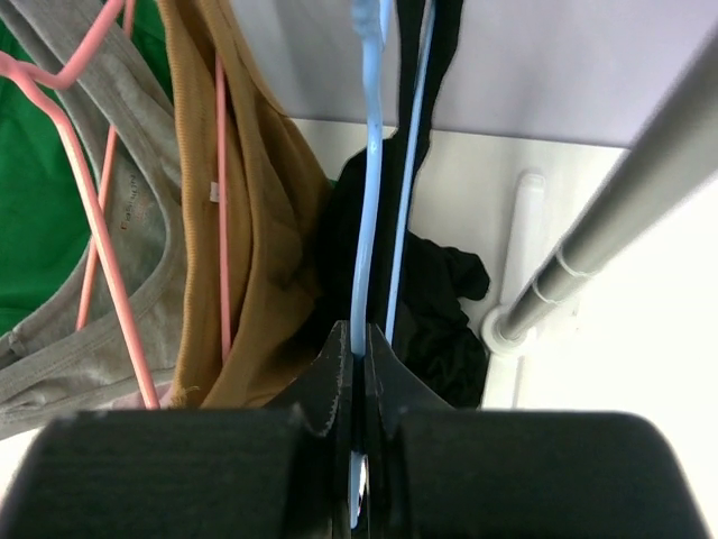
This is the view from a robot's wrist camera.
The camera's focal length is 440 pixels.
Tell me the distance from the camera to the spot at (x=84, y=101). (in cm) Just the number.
24.3
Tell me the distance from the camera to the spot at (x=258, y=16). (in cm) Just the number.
42.1
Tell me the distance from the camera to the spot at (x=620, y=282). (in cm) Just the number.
48.1
